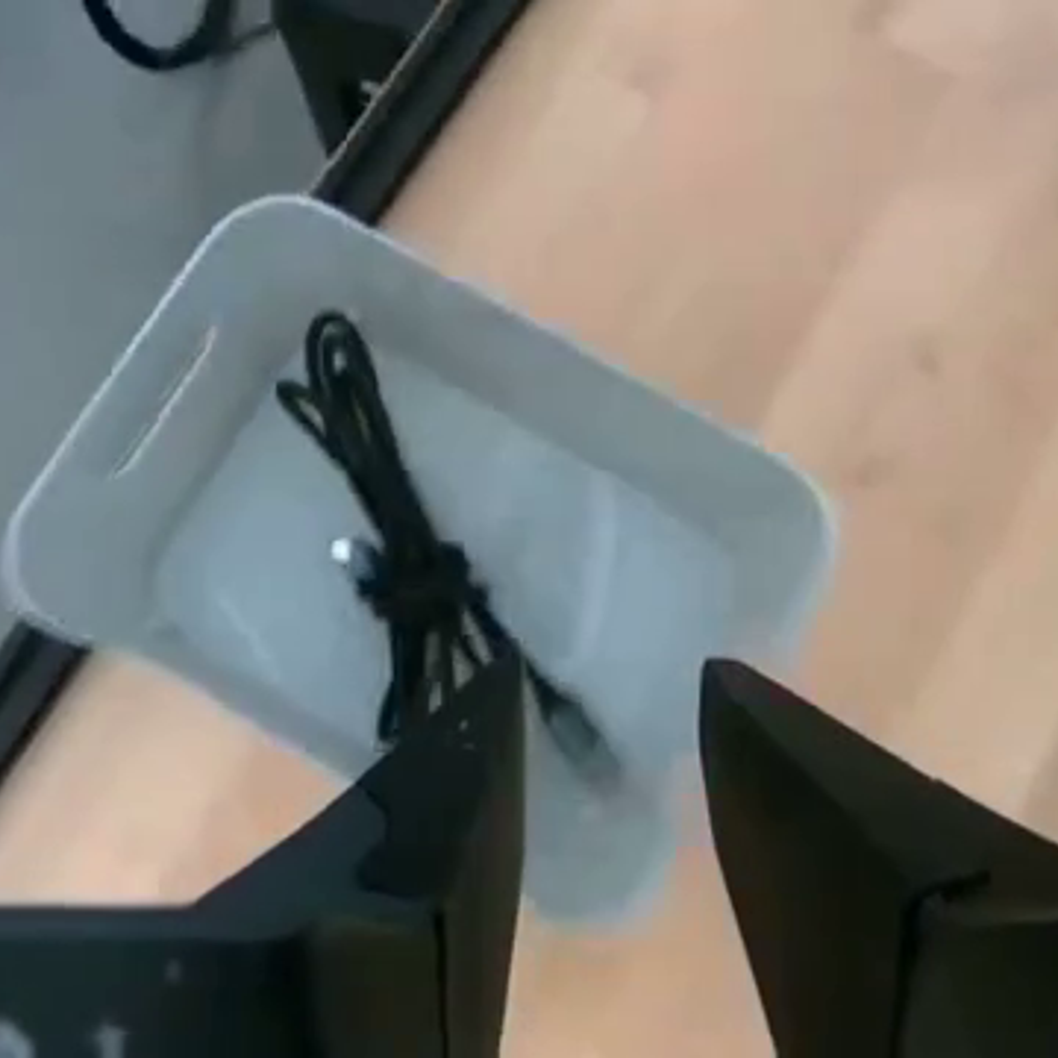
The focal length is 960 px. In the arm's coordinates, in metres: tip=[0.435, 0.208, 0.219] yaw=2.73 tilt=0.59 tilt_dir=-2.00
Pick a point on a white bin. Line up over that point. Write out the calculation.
White bin: pixel (642, 530)
Going straight down, the gripper lands at: (571, 745)
Error right in the picture ≈ 0.025 m
Error up in the picture ≈ 0.071 m
Picture right, in the arm's axes = (cos(yaw), sin(yaw)) = (cos(2.73), sin(2.73)) = (-0.916, 0.400)
Picture up, in the arm's axes = (-sin(yaw), cos(yaw)) = (-0.400, -0.916)
Move = error right × picture right + error up × picture up = 0.025 × (-0.916, 0.400) + 0.071 × (-0.400, -0.916) = (-0.051, -0.055) m
Goal = tip + move = (0.435, 0.208) + (-0.051, -0.055) = (0.384, 0.153) m
Length of the move = √((-0.051)² + (-0.055)²) = 0.075 m
Lined up before the move (within 0.02 m)? 0.075 ≥ 0.02, so no
